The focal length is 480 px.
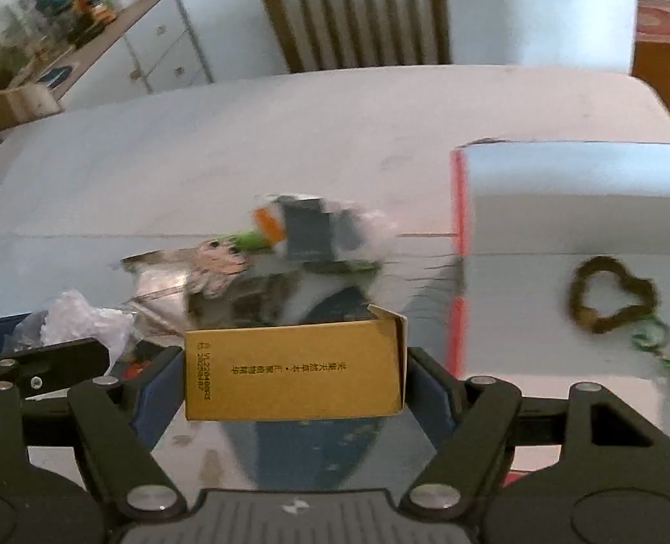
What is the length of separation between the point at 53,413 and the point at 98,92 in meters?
1.018

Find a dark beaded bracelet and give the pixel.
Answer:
(611,297)

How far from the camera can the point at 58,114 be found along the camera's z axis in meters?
0.782

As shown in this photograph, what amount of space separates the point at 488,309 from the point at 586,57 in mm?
1165

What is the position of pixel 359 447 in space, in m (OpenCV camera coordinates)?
(0.017, 0.115, 0.300)

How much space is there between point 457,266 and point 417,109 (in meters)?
0.228

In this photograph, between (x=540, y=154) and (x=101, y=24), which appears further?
(x=101, y=24)

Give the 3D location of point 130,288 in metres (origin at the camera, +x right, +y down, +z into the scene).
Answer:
(-0.197, 0.017, 0.435)

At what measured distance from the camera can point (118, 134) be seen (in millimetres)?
636

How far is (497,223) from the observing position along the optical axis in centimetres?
34.2

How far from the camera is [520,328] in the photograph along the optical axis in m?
0.325

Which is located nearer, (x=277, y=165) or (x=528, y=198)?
(x=528, y=198)

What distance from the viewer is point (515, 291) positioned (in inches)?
13.56

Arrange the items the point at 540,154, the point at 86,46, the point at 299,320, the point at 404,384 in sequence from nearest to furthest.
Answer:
the point at 404,384, the point at 540,154, the point at 299,320, the point at 86,46

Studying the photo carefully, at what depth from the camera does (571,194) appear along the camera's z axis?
30.9 centimetres

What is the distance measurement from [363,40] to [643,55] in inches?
64.29

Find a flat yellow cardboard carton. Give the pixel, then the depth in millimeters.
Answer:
(292, 368), 121 millimeters

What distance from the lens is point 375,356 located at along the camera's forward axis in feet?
0.400

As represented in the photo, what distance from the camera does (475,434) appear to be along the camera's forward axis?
0.075 meters
